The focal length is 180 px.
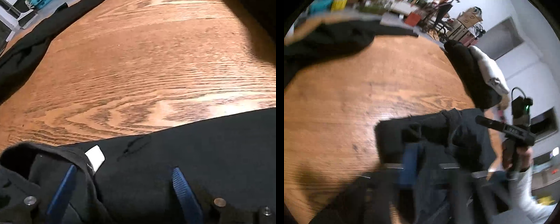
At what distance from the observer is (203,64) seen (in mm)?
204

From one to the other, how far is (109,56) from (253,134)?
0.232m

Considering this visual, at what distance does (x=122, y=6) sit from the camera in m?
0.328

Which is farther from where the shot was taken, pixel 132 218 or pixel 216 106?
pixel 216 106

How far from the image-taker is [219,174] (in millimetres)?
137

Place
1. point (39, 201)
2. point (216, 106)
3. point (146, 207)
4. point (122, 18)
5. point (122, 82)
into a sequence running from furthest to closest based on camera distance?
point (122, 18) → point (122, 82) → point (216, 106) → point (146, 207) → point (39, 201)

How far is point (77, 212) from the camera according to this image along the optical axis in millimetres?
142

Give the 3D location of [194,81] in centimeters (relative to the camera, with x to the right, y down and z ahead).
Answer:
(6.8, -3.6, 19.9)

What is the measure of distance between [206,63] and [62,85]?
0.234 m

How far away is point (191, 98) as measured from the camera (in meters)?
0.192

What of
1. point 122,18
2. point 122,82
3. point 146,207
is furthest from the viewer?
point 122,18

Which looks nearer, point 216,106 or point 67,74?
point 216,106

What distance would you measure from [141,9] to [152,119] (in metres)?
0.231

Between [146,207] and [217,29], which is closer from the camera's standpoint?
[146,207]

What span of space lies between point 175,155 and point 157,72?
11.4 centimetres

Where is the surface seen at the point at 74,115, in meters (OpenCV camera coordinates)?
(-0.093, 0.005, 0.245)

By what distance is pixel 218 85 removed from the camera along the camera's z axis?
185mm

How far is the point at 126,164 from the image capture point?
16.8cm

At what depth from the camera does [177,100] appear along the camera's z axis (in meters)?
0.198

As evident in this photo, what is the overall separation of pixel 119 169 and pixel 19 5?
2.778 metres

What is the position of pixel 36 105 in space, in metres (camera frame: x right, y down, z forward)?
(-0.191, -0.014, 0.291)

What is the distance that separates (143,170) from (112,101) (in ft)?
0.357

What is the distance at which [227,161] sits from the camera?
0.140 meters
